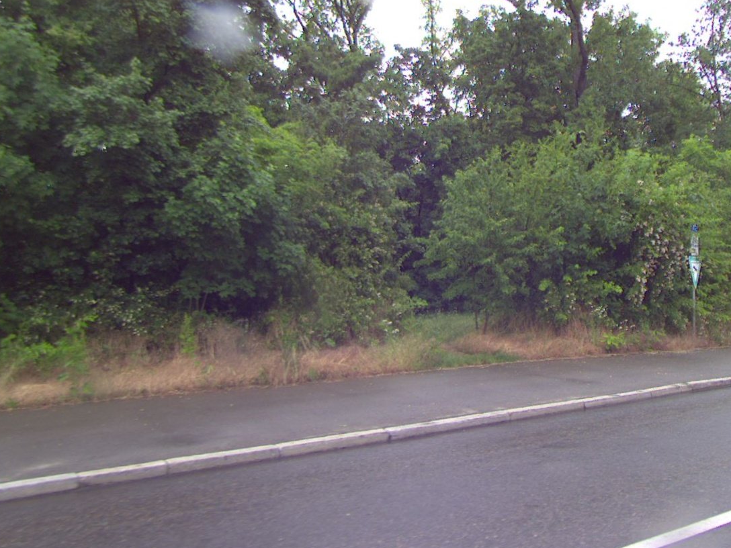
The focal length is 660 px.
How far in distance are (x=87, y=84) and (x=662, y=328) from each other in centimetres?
1311

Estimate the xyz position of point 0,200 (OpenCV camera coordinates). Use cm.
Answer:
(-540, -105, 1037)

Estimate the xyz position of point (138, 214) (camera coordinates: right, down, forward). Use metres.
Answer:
(-3.69, -0.94, 11.19)

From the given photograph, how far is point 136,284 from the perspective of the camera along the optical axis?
11.6 meters

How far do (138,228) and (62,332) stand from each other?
2.02 metres

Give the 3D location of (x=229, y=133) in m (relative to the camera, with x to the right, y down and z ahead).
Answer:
(-2.28, -2.30, 11.48)

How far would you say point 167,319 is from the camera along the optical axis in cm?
1213

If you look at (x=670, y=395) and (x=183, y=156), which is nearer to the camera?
(x=670, y=395)

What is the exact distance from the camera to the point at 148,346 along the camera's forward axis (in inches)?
463

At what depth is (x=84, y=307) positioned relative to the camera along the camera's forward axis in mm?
11110

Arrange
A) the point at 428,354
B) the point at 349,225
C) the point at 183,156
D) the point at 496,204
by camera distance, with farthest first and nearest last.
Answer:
the point at 496,204, the point at 349,225, the point at 428,354, the point at 183,156

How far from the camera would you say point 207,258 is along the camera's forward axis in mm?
11870

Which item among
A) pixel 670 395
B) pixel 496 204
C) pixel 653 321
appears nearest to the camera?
pixel 670 395

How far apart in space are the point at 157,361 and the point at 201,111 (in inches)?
174

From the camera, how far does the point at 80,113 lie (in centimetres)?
1052

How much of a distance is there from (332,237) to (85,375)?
535 cm

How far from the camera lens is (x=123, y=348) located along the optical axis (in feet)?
37.3

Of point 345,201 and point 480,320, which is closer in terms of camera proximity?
point 345,201

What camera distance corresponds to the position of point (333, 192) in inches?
537

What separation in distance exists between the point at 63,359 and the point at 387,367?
16.3 ft

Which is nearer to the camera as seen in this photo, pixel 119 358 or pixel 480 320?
pixel 119 358

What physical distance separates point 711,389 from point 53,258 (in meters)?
10.3

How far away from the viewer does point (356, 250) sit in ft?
43.6
